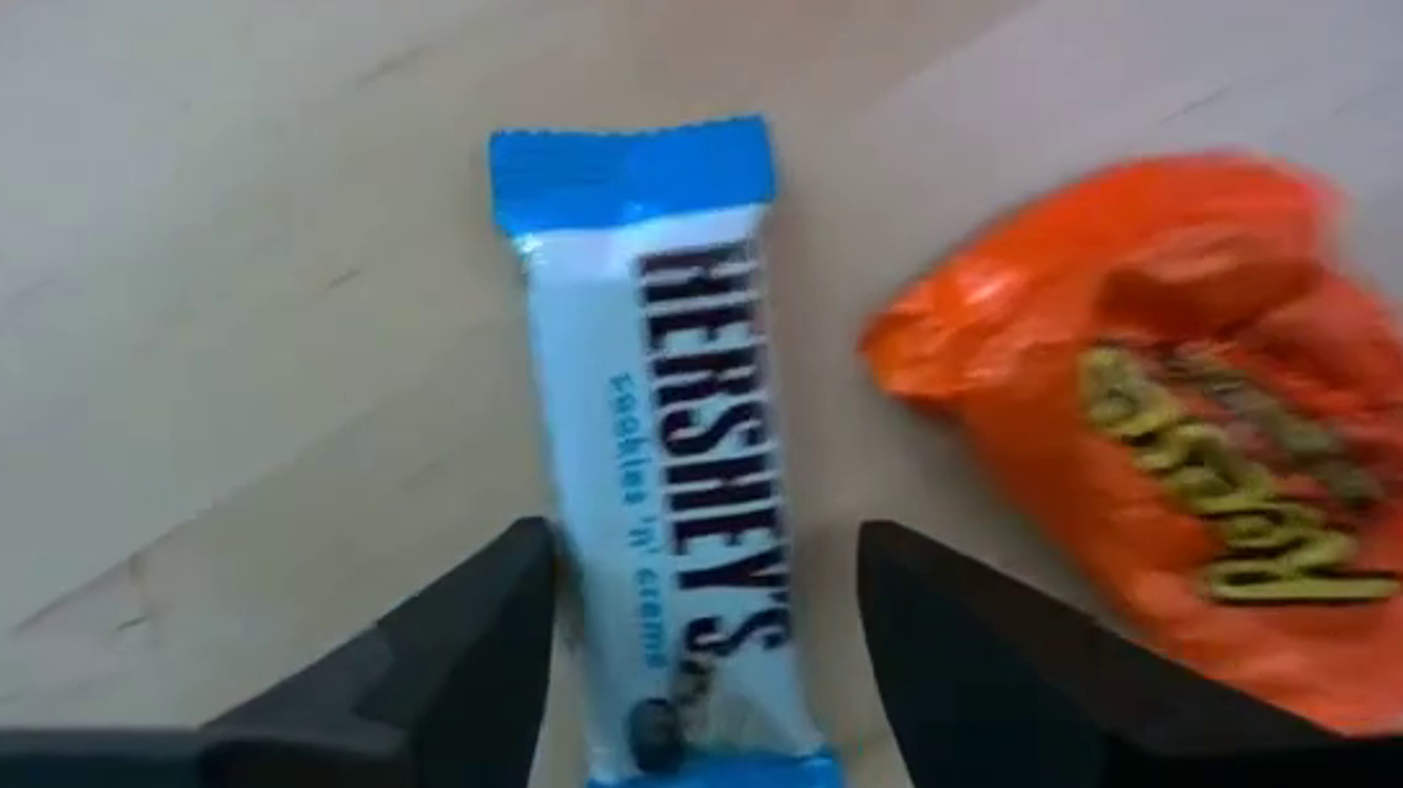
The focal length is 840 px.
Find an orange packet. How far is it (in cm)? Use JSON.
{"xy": [1210, 440], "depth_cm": 9.6}
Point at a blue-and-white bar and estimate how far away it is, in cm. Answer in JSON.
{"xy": [667, 476], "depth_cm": 10.1}
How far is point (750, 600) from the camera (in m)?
0.103
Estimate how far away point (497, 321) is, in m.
0.106
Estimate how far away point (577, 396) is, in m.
0.100
